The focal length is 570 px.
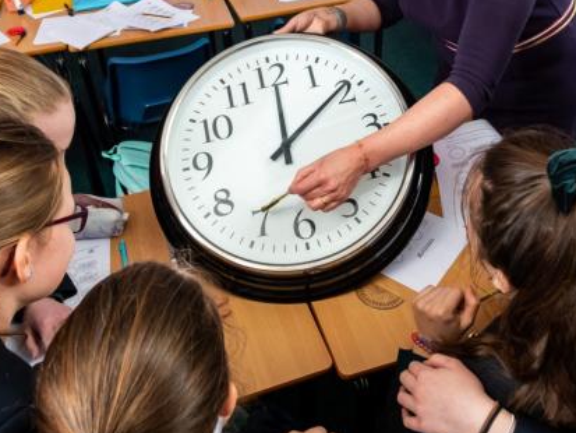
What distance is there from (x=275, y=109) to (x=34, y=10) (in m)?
2.40

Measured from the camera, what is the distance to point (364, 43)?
13.8 feet

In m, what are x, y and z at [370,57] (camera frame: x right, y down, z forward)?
(0.18, -0.35, 1.20)

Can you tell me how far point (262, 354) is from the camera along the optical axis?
45.8 inches

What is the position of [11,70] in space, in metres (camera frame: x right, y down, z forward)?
(-0.65, -0.35, 1.30)

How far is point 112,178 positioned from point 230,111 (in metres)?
2.15

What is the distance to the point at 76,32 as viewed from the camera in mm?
2724

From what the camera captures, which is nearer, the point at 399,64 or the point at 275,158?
the point at 275,158

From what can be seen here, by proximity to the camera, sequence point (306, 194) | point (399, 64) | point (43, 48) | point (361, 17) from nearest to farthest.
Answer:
point (306, 194), point (361, 17), point (43, 48), point (399, 64)

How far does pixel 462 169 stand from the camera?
1423mm

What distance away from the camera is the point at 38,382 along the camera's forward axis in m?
0.81

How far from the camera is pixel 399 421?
1161mm

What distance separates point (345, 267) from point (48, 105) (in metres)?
0.79

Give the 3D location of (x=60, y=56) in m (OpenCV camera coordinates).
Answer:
(-1.17, -0.83, 2.84)

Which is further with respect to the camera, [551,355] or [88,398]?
[551,355]

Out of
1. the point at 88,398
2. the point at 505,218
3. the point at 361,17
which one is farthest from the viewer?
the point at 361,17

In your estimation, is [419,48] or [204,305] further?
[419,48]

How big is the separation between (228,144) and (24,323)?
0.55 m

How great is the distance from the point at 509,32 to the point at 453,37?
272mm

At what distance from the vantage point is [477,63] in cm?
122

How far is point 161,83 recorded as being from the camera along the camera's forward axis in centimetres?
250

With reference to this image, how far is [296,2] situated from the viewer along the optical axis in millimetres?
2884

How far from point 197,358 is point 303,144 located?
1.66ft
